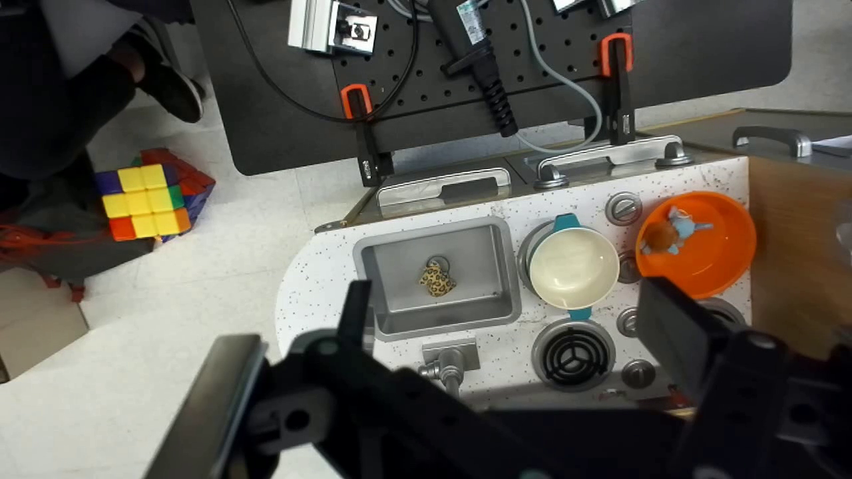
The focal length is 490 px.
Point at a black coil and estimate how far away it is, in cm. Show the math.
Position in the image: (576, 358)
Opposite edges: (543, 370), (604, 343)
Size in pixels = sqrt((604 - 543)**2 + (370 - 343)**2) = 67 px
Physical size ~ 10.7 cm
Distance = focal length * physical size / size in pixels = 490 * 10.7 / 67 = 78.3 cm
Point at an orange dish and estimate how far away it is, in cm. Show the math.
Position in the image: (725, 259)
Opposite edges: (644, 219), (750, 264)
Size in pixels = sqrt((750 - 644)**2 + (264 - 219)**2) = 115 px
Physical size ~ 16.3 cm
Distance = focal length * physical size / size in pixels = 490 * 16.3 / 115 = 69.5 cm
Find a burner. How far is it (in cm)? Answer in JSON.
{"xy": [525, 262], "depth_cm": 76.9}
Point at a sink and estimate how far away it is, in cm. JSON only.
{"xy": [476, 265], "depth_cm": 87.0}
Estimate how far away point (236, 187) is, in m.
1.47
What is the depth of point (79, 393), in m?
1.74
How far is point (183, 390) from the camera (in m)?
1.70
